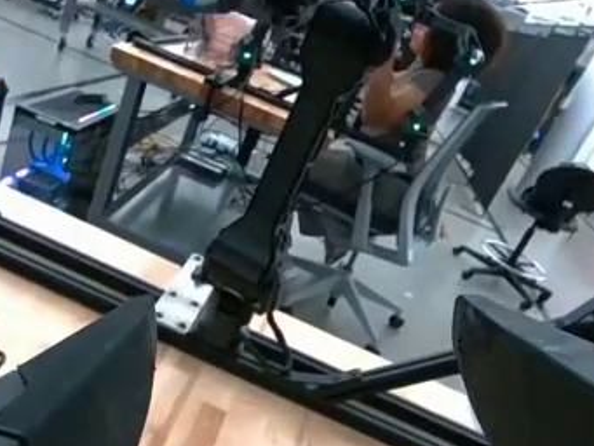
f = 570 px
(1) What depth would a depth sensor at the camera report for the surface at (434, 122) in metres? No need to be exact. Leave out the unit.
Solution: 1.9
(2) Say the depth of the surface at (53, 199). [metres] No need to be exact. Leave out the unit.
Solution: 2.1
(3) Of the surface at (521, 297) and the surface at (192, 206), which one is farther from the camera?
Solution: surface at (521, 297)
(4) How far does the surface at (230, 171) lie from the point of view of this shot in metres? No need to be exact. Leave out the unit.
Solution: 3.2
(5) For this image, determine the depth of the surface at (391, 276). [metres] No need to be exact. Leave out the unit.
Solution: 3.3
